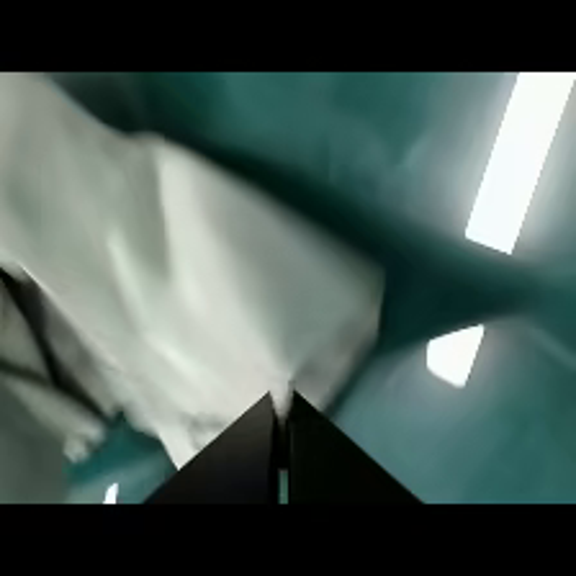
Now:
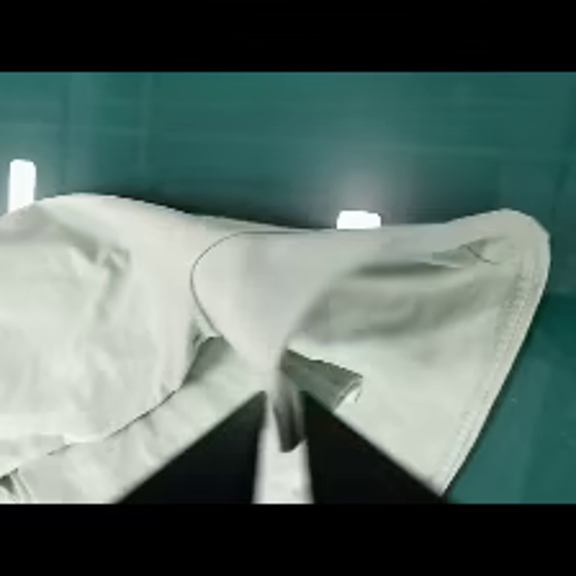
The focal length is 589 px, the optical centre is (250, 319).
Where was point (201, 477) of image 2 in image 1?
on the gripper
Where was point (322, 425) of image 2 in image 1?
on the gripper
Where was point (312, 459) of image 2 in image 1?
on the gripper
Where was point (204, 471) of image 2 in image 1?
on the gripper
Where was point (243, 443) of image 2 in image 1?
on the gripper
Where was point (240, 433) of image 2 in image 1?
on the gripper
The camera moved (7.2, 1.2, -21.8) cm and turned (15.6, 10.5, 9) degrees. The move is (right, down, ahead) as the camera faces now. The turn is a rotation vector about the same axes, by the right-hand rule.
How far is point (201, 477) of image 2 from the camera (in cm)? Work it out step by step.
Same point in image 1: it moves with the camera, so can't triangulate
Depth by eye ≈ 11.3 cm
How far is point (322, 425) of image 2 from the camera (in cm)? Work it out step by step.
Same point in image 1: it moves with the camera, so can't triangulate
Depth by eye ≈ 14.0 cm
